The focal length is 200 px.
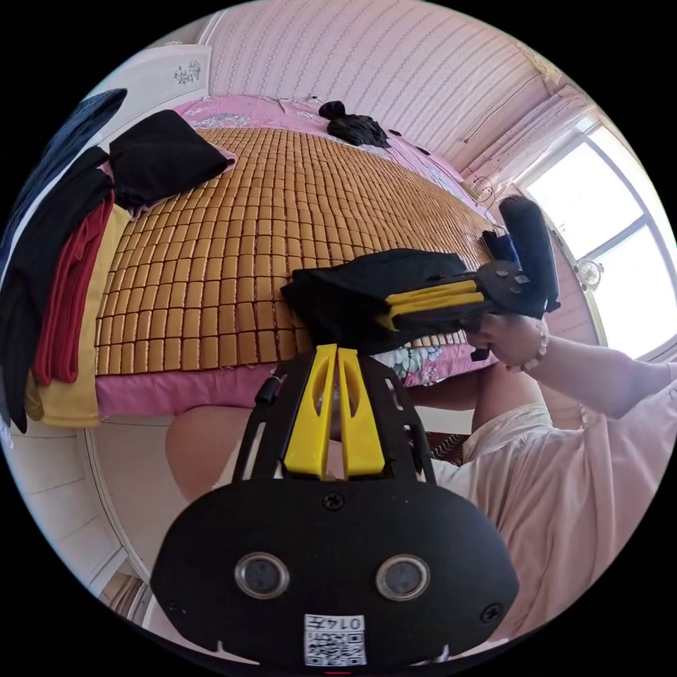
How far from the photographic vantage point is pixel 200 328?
0.755ft

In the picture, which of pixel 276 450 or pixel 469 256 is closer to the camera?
pixel 276 450

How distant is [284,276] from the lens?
0.295 meters

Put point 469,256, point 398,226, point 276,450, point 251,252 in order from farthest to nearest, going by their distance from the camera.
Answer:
point 469,256, point 398,226, point 251,252, point 276,450

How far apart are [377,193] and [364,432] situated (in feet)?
2.202

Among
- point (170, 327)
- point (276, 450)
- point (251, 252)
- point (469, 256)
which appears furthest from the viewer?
point (469, 256)

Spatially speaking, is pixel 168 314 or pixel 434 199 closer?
pixel 168 314

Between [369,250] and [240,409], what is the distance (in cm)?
37.6

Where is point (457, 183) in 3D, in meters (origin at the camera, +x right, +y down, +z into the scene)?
(0.955, -1.338, 1.139)

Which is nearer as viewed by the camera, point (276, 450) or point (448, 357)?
point (276, 450)

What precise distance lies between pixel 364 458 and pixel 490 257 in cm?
107.1

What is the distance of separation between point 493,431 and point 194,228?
0.734 metres

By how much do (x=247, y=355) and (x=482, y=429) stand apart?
0.502 m

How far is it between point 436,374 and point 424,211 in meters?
0.594

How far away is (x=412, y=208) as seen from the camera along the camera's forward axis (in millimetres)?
566

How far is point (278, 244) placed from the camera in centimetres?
30.8

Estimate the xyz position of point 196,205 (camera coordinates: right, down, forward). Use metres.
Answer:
(-0.289, -0.276, 0.270)

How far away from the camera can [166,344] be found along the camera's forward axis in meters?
0.203

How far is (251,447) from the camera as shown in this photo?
0.065 metres

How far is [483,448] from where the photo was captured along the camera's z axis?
32.5cm

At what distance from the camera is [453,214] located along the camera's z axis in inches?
28.80

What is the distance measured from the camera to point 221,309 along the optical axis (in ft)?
0.806

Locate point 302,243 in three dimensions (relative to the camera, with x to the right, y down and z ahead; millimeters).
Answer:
(-72, -183, 329)
